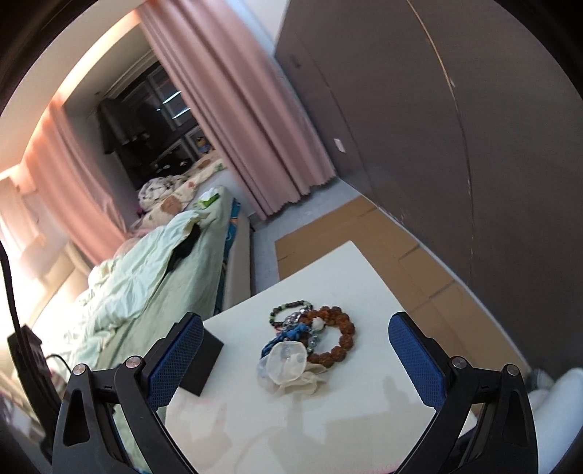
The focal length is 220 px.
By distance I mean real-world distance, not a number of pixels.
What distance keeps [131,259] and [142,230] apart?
2.364ft

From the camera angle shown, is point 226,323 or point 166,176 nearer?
point 226,323

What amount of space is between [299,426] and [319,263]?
27.9 cm

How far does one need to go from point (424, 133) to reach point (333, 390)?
0.643 metres

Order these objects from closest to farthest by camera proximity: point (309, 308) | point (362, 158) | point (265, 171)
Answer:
point (309, 308) → point (362, 158) → point (265, 171)

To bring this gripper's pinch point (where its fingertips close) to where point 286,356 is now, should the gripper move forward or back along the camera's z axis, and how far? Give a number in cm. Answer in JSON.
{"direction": "forward", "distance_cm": 11.8}

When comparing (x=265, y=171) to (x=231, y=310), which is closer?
(x=231, y=310)

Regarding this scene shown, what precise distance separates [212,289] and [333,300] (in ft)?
1.698

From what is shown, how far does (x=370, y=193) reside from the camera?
1244 millimetres

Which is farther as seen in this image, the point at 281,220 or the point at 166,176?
the point at 166,176

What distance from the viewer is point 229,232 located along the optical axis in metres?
1.191

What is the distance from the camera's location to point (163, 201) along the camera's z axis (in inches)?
68.03

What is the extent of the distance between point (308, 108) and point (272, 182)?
63.2cm

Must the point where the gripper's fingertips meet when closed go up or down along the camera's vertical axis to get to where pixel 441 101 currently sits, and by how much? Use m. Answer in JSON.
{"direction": "up", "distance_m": 0.379}

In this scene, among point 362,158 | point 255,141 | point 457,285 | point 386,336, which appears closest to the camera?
point 386,336

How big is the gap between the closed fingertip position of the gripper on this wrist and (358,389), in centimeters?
15.9

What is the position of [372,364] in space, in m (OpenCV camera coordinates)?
(0.090, 0.130, 0.225)

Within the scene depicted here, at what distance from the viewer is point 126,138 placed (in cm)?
151.0

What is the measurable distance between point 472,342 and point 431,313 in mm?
190

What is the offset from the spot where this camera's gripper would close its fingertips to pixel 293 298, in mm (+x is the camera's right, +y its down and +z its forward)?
(-2, 43, 250)

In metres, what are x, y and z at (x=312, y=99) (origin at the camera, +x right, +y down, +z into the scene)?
(0.115, -0.943, 1.165)

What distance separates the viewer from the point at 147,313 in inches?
25.21

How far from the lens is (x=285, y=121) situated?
142.6cm

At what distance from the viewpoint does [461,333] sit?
0.519m

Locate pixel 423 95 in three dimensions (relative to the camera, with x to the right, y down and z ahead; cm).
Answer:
(32.0, -38.4, 38.5)

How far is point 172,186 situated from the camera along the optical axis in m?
1.901

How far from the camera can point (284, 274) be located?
1197mm
